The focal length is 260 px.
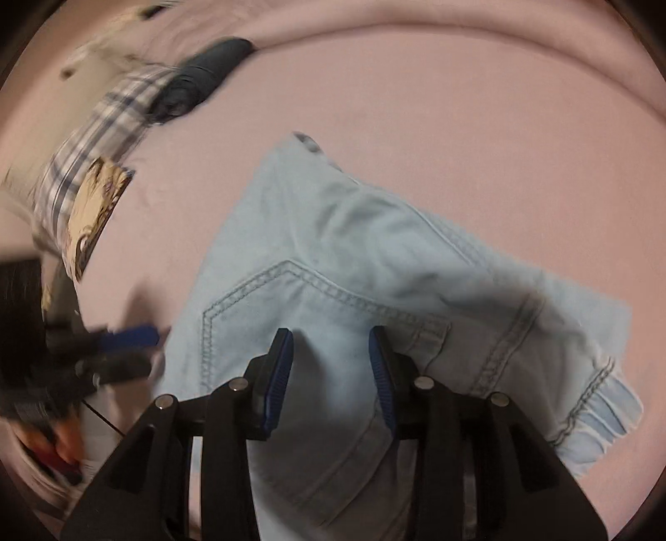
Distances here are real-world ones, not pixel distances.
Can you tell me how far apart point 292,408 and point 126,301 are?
255 mm

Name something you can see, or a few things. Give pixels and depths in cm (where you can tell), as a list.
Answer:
- dark grey folded garment (204,71): 34.9 cm
- jeans (354,258): 13.6 cm
- plaid pillow (104,121)

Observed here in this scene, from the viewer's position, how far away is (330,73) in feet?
0.852

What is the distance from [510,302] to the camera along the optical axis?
0.103 meters

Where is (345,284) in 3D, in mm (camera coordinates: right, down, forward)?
(7, 5, 135)

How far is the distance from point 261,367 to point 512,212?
0.519 ft

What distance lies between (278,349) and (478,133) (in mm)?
194

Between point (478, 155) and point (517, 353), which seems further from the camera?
point (478, 155)

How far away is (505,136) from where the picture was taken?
5.42 inches

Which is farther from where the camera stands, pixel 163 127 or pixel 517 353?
pixel 163 127

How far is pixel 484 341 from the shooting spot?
0.105m

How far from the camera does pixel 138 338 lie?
164mm

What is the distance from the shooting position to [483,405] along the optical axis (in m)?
0.069

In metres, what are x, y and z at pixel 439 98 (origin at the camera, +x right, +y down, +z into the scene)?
(0.096, -0.156, 0.172)

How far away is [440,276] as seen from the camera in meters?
0.118

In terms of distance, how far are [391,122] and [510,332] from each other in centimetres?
17.4

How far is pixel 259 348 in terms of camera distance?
0.142 m
